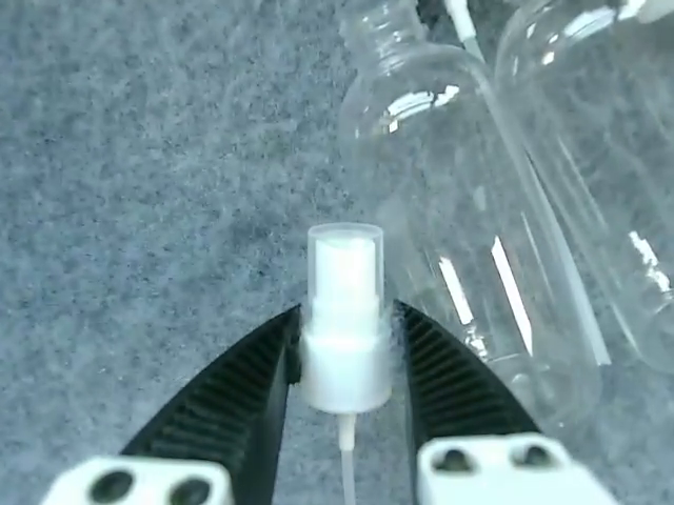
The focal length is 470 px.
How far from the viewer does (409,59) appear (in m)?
0.133

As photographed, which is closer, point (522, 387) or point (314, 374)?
point (314, 374)

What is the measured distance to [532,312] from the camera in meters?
0.145

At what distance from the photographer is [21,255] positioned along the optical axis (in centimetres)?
16.2

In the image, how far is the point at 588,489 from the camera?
2.75 inches

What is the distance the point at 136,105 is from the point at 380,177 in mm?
78

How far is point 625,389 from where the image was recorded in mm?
146

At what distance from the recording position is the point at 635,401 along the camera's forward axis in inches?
5.78

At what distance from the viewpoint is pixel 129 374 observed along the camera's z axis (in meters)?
0.167

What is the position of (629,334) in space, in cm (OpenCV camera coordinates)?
(8.7, 2.5, 14.3)

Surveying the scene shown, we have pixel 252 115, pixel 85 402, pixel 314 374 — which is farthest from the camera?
pixel 85 402

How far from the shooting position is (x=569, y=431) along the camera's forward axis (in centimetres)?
15.2

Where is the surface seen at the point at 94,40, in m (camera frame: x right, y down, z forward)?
(-0.073, -0.063, 0.143)

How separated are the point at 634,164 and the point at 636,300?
4.0 cm

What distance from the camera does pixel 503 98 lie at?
133 mm

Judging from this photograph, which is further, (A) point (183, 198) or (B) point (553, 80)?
(A) point (183, 198)

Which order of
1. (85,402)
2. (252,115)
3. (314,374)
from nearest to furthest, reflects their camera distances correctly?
1. (314,374)
2. (252,115)
3. (85,402)

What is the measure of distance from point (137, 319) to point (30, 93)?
3.12 inches

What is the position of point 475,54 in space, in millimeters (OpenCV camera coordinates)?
(38, -54, 131)

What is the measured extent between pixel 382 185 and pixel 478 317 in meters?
0.050

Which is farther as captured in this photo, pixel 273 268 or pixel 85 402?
pixel 85 402

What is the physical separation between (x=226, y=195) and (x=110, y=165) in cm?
3.9
